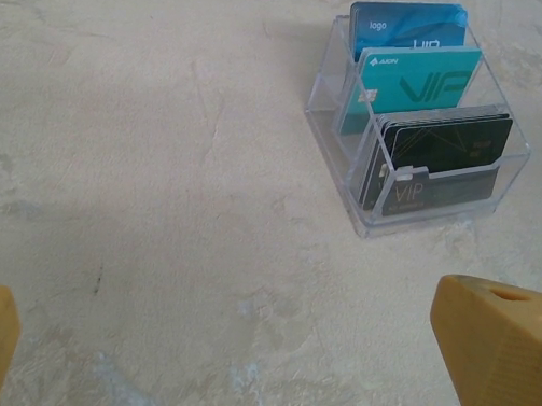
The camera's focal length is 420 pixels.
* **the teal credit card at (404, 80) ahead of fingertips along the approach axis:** 6.8 inches
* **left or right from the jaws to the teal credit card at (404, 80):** right
